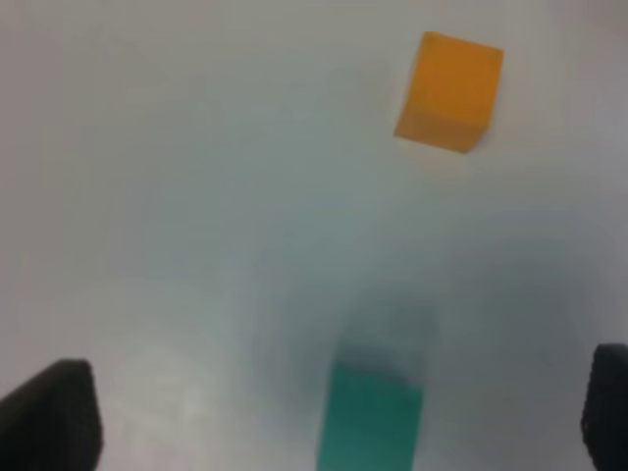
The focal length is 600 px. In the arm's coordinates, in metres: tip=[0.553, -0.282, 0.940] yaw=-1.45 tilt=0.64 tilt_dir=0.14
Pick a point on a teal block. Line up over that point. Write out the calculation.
Teal block: at (373, 417)
Spot straight below the gripper: (311, 383)
Error right in the image ≈ 0.026 m
Error up in the image ≈ -0.013 m
Image right, in the arm's axes = (cos(yaw), sin(yaw)) = (cos(-1.45), sin(-1.45)) = (0.121, -0.993)
Image up, in the arm's axes = (-sin(yaw), cos(yaw)) = (0.993, 0.121)
Move = error right × image right + error up × image up = 0.026 × (0.121, -0.993) + (-0.013) × (0.993, 0.121) = (-0.010, -0.027) m
Goal = tip + move = (0.553, -0.282) + (-0.010, -0.027) = (0.543, -0.309) m
Length of the move = √((-0.010)² + (-0.027)²) = 0.029 m
Already lined up (within 0.02 m)? 0.029 ≥ 0.02, so no
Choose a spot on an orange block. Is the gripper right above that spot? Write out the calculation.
Orange block: at (451, 90)
Spot straight below the gripper: (311, 383)
Error right in the image ≈ 0.065 m
Error up in the image ≈ 0.135 m
Image right, in the arm's axes = (cos(yaw), sin(yaw)) = (cos(-1.45), sin(-1.45)) = (0.121, -0.993)
Image up, in the arm's axes = (-sin(yaw), cos(yaw)) = (0.993, 0.121)
Move = error right × image right + error up × image up = 0.065 × (0.121, -0.993) + 0.135 × (0.993, 0.121) = (0.142, -0.048) m
Goal = tip + move = (0.553, -0.282) + (0.142, -0.048) = (0.695, -0.330) m
Length of the move = √(0.142² + (-0.048)²) = 0.150 m
Lined up (within 0.02 m)? 0.150 ≥ 0.02, so no
